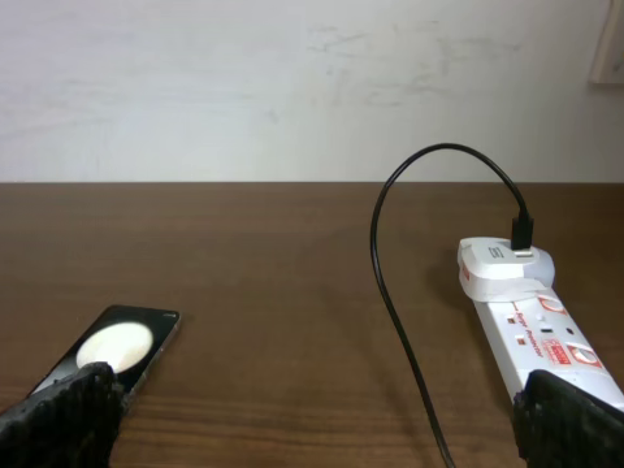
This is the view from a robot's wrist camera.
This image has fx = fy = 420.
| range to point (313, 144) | 604 mm. |
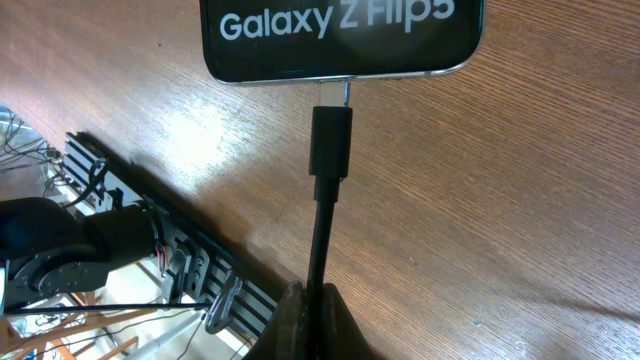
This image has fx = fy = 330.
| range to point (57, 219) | 283 mm. |
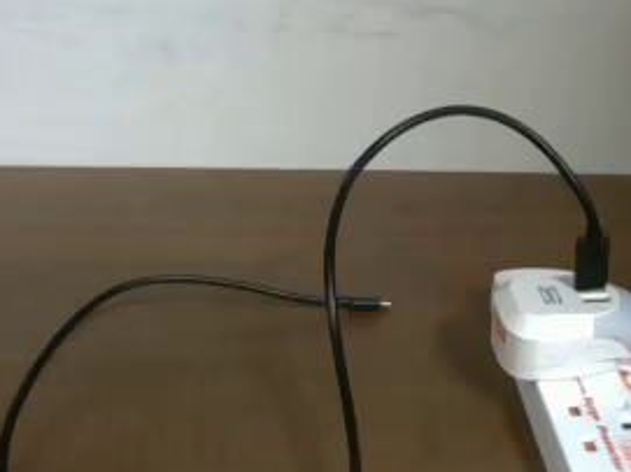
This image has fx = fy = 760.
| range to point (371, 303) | 452 mm. |
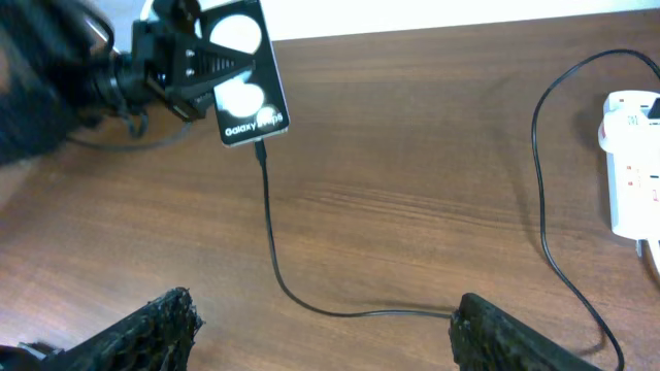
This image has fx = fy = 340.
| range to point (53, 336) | 556 mm. |
